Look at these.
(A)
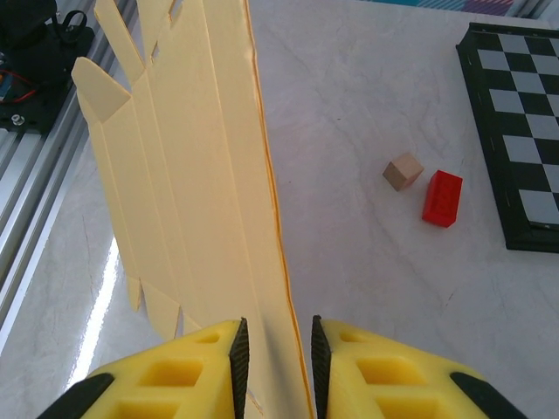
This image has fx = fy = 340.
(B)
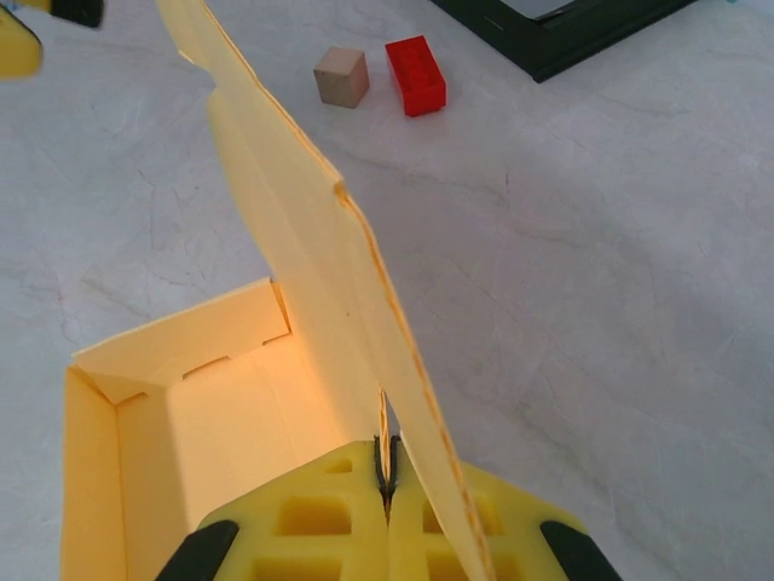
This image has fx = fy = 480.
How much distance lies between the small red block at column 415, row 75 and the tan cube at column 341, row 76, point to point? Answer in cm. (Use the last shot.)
around 5 cm

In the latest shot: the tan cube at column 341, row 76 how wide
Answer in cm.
around 4 cm

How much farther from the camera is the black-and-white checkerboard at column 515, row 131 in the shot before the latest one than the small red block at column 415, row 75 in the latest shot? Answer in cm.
8 cm

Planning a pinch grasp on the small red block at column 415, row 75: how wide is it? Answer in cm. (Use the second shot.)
around 3 cm

